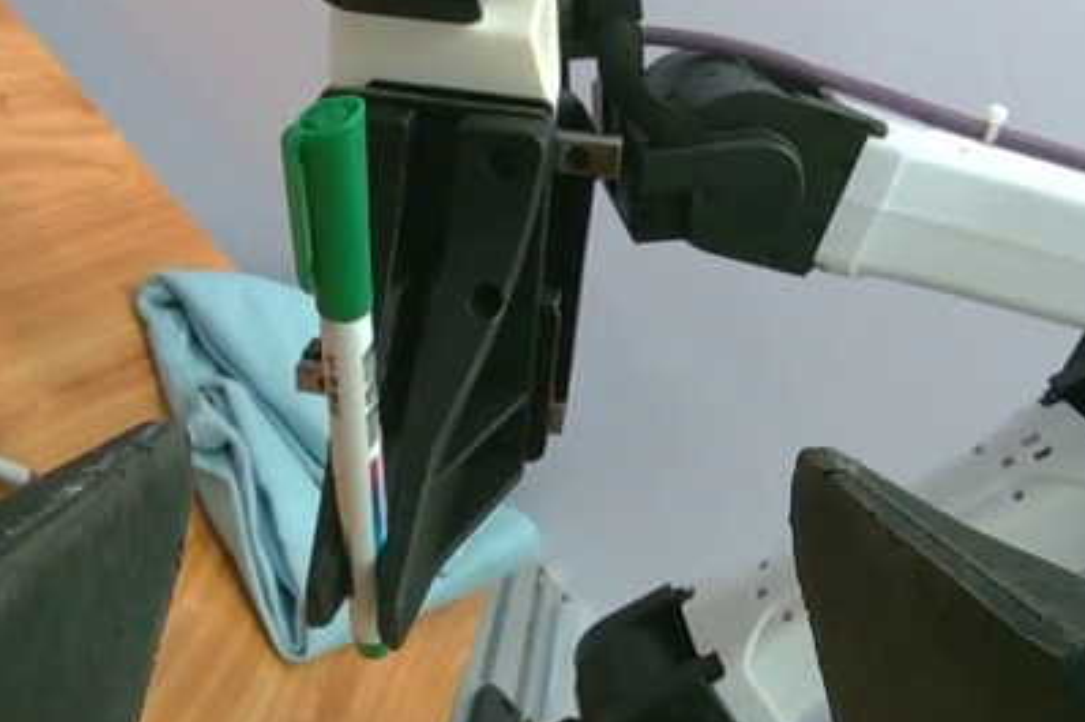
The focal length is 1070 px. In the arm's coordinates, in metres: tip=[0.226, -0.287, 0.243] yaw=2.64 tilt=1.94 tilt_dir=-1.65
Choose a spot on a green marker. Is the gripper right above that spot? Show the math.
Green marker: pixel (350, 453)
Going straight down, the gripper lands: below the image
Offset right in the image ≈ 0.001 m
Offset up in the image ≈ 0.062 m
Image right, in the arm's axes = (cos(yaw), sin(yaw)) = (cos(2.64), sin(2.64)) = (-0.877, 0.481)
Image up, in the arm's axes = (-sin(yaw), cos(yaw)) = (-0.481, -0.877)
Move = offset right × image right + offset up × image up = 0.001 × (-0.877, 0.481) + 0.062 × (-0.481, -0.877) = (-0.031, -0.054) m
New position = tip + move = (0.226, -0.287) + (-0.031, -0.054) = (0.195, -0.341) m
Distance to move = √((-0.031)² + (-0.054)²) = 0.062 m
Lined up (within 0.02 m)? 0.062 ≥ 0.02, so no
